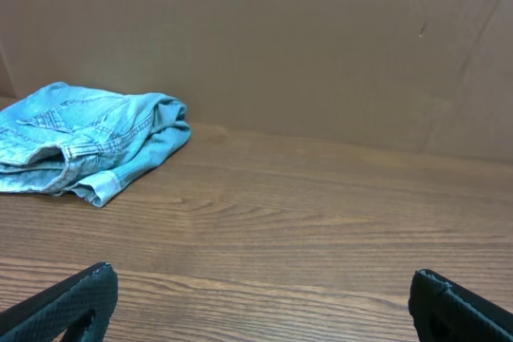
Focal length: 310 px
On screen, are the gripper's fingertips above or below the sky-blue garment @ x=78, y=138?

below

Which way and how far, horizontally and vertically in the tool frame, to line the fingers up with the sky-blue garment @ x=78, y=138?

8.5 in left, 1.9 in down

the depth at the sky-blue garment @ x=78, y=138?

about 13.9 in

